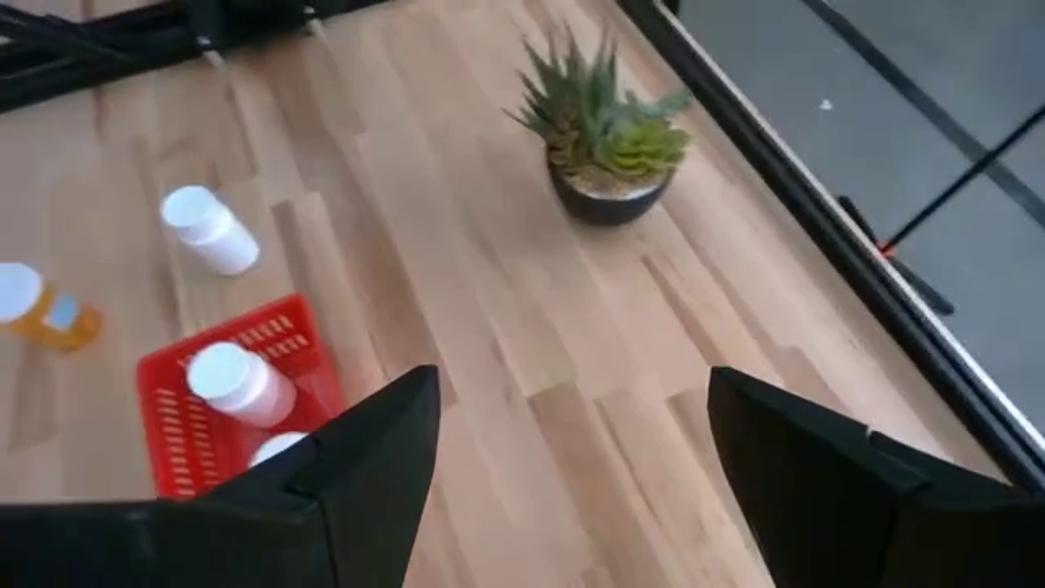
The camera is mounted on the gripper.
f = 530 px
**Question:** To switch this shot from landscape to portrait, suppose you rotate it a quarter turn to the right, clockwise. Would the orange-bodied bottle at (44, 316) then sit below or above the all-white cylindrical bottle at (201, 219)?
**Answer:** above

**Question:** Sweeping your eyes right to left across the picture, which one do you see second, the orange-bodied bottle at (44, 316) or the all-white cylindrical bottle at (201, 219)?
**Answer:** the orange-bodied bottle

